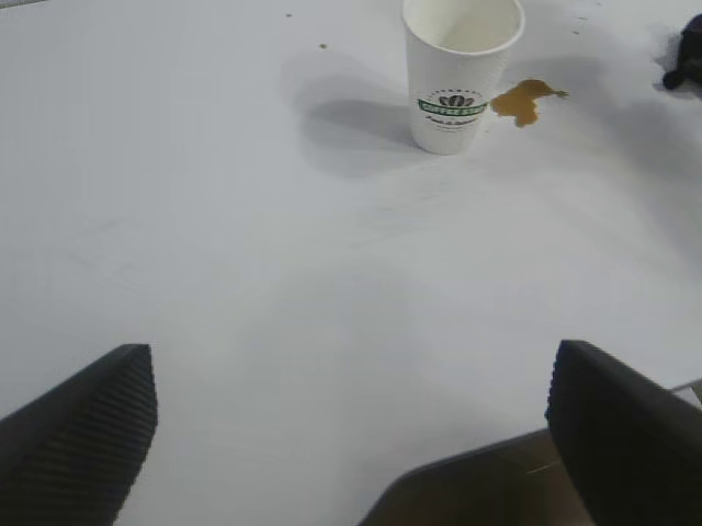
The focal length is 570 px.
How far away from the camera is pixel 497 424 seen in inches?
14.04

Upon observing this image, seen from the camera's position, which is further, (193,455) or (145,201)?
(145,201)

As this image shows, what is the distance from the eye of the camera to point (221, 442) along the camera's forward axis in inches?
13.67

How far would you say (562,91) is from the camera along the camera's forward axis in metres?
0.528

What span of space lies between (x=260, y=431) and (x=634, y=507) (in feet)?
0.942

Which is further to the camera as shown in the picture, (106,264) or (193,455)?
(106,264)

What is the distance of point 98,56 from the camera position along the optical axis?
1.759ft

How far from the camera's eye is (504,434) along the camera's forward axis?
353 millimetres

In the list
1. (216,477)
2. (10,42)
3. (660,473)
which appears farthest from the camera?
(10,42)

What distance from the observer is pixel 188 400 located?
0.361 m

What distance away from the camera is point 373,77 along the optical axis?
53.1 centimetres

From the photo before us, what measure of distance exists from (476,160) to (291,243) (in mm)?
174

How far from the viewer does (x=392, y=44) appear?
0.557m

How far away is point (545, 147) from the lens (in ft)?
1.607

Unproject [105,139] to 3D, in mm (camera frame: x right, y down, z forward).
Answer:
(-212, -92, 479)

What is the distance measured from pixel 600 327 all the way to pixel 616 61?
297 millimetres

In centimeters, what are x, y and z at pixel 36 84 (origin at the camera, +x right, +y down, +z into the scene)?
(-28.9, -14.8, 51.3)

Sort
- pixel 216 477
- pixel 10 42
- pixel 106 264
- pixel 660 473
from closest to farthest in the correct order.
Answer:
pixel 660 473, pixel 216 477, pixel 106 264, pixel 10 42

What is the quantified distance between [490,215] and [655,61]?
264 millimetres

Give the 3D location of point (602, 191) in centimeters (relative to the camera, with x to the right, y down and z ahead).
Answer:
(20.0, -4.7, 46.4)

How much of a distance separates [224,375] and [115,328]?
84 mm

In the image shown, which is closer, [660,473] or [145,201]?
[660,473]

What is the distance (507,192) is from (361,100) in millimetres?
157
